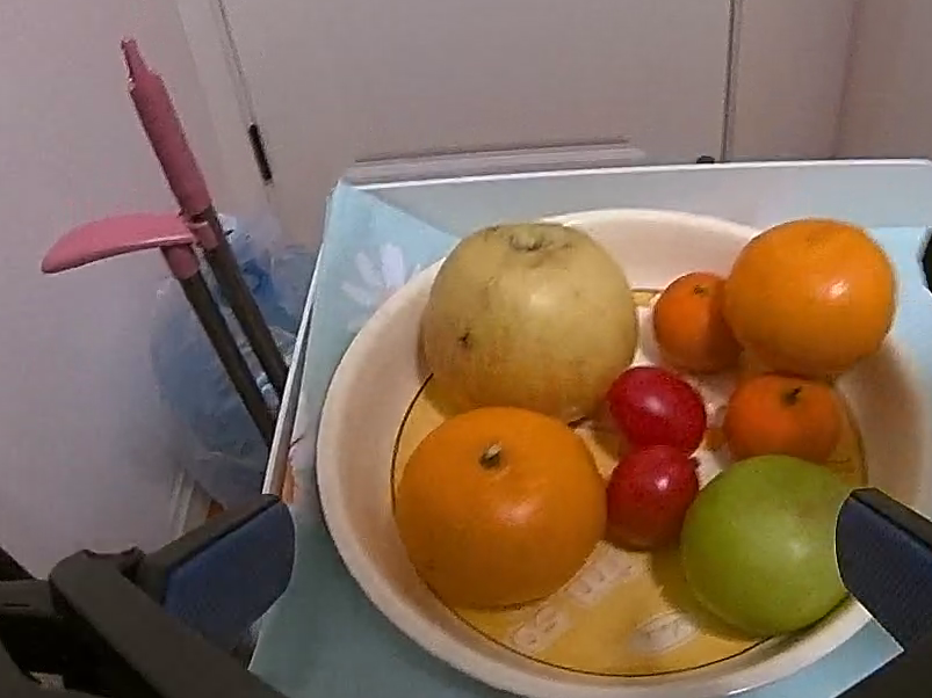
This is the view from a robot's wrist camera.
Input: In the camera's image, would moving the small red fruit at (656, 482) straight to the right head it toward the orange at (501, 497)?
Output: No
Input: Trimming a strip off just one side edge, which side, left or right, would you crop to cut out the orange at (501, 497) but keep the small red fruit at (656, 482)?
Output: Left
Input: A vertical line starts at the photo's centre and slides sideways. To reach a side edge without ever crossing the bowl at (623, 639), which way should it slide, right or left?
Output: Left
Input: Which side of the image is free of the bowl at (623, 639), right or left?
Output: Left
